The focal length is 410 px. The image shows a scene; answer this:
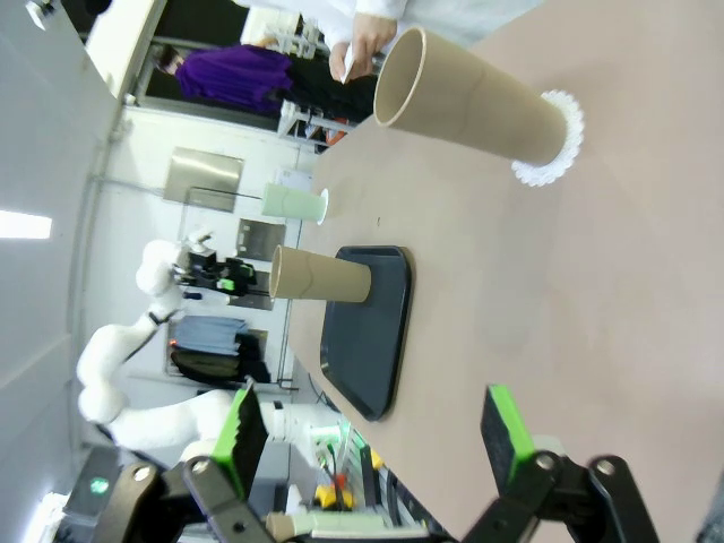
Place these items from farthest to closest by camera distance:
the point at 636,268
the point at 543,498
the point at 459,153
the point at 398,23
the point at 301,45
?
1. the point at 301,45
2. the point at 398,23
3. the point at 459,153
4. the point at 636,268
5. the point at 543,498

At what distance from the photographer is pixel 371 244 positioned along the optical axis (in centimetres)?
71.9

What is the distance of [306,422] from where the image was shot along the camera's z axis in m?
1.056

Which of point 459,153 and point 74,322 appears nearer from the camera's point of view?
point 459,153

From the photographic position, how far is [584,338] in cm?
28.7

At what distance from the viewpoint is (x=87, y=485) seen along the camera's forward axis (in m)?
3.592

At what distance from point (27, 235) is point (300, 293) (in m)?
3.051

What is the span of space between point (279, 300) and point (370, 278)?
3930mm

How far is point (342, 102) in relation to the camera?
7.936 feet

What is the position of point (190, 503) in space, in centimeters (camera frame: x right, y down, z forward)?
(-4.7, 5.9, 9.1)

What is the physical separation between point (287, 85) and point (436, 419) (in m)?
2.236

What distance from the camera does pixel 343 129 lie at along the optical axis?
3.227m

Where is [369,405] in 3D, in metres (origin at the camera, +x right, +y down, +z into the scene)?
(0.001, 0.190, 0.617)

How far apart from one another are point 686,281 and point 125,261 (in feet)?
15.046

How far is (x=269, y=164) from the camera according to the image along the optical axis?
4.361 meters

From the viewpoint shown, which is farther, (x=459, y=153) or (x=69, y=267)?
(x=69, y=267)

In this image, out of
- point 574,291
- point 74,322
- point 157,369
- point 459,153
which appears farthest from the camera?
point 157,369

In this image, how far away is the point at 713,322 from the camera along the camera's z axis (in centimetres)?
18.8

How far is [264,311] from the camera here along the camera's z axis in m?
4.424

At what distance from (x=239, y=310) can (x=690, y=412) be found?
14.574 feet

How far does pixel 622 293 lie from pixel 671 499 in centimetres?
15.1

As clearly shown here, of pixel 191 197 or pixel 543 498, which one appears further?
pixel 191 197

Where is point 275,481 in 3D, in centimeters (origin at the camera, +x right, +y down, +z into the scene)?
(-109.7, 234.5, 438.6)
